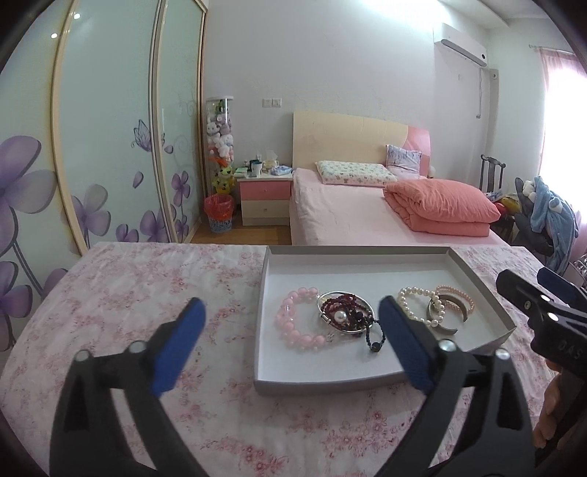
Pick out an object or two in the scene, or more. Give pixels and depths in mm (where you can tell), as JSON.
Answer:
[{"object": "red bin", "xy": [219, 213], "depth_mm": 1815}, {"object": "pink bed", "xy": [367, 217], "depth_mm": 1245}, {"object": "pink bead bracelet", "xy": [299, 325]}, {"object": "grey tray", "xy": [367, 383], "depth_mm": 158}, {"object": "pink flowered cloth", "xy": [128, 294], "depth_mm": 260}, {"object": "nightstand", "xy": [264, 198], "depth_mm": 1909}]

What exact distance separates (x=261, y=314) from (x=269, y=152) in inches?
77.61

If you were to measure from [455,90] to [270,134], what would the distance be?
2.28 m

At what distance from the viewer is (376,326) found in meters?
0.24

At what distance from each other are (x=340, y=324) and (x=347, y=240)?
0.82 meters

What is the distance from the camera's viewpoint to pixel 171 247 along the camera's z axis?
37.4cm

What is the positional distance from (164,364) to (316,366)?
0.559 feet

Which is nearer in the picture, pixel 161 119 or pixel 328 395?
pixel 328 395

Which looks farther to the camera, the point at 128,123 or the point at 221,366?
the point at 128,123

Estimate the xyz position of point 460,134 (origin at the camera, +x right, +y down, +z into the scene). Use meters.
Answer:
(2.041, -1.272, 1.957)

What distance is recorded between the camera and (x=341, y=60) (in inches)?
63.42

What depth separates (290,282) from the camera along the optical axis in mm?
306

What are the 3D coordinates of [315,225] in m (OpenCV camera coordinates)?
(0.116, -0.072, 1.138)

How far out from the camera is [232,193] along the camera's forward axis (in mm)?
1999

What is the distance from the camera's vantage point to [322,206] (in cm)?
135.5

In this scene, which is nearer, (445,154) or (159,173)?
(159,173)

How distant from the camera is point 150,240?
3.881 ft

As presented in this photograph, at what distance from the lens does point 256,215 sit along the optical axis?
1.98 meters
